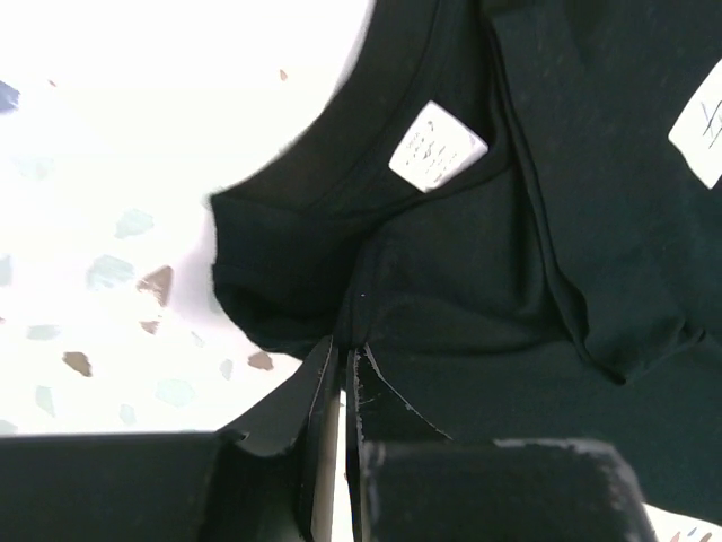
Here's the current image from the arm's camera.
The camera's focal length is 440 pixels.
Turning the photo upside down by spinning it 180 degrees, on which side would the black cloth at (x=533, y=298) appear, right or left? left
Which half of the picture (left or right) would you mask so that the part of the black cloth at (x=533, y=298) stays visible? left
